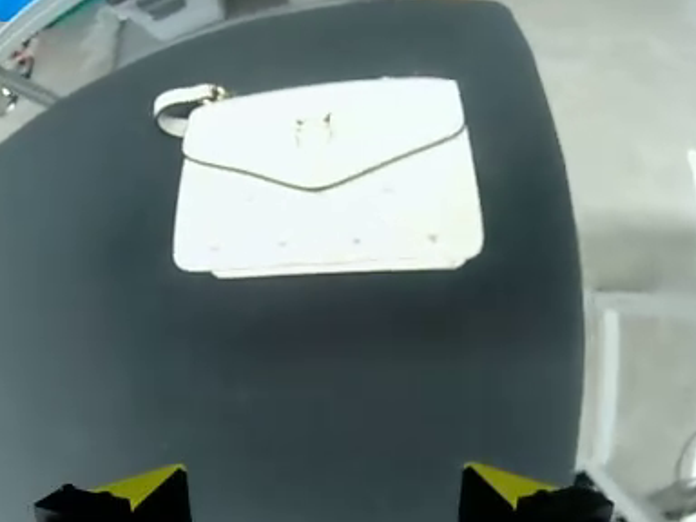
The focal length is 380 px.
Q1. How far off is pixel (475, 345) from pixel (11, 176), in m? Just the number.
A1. 0.578

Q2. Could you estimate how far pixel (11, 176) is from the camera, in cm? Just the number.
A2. 35.9

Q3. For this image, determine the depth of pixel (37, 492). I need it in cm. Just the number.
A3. 31.8

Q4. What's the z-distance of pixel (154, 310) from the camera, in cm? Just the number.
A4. 30.9

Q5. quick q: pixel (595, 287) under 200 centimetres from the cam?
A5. Yes

